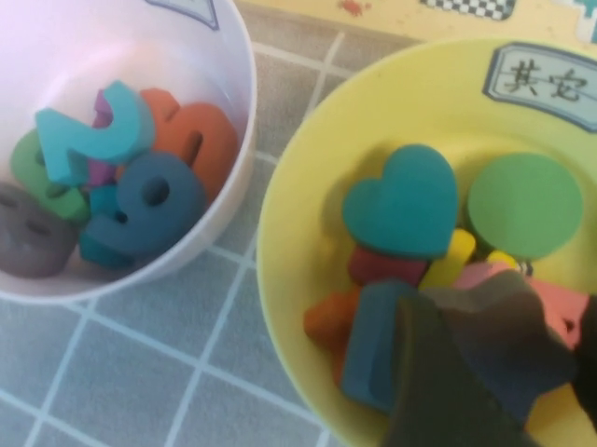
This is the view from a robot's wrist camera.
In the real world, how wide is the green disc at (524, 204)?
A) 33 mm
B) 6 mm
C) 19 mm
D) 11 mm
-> A) 33 mm
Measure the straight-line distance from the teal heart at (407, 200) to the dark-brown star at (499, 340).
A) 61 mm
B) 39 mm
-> A) 61 mm
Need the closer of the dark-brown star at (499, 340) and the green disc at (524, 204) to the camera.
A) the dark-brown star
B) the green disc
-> A) the dark-brown star
